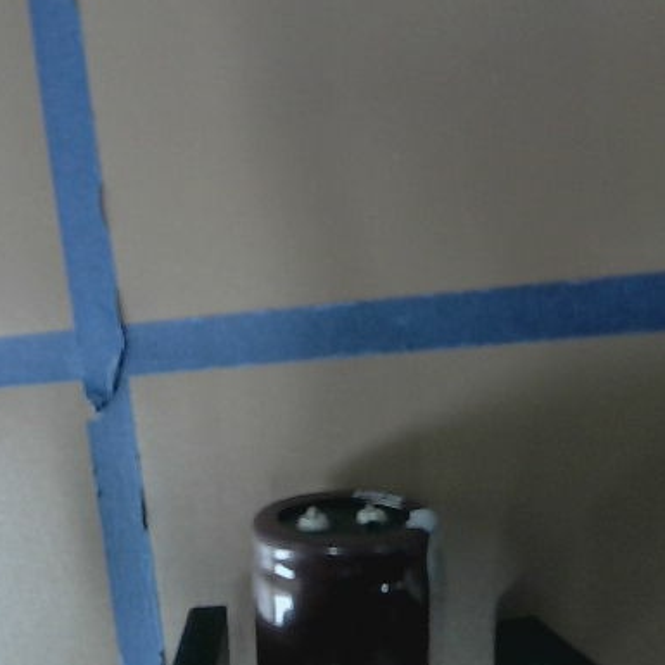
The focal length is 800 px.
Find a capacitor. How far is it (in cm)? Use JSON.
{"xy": [339, 557], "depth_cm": 11.9}
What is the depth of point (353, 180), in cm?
14.0
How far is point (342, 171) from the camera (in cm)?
14.1
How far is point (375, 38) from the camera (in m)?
0.137
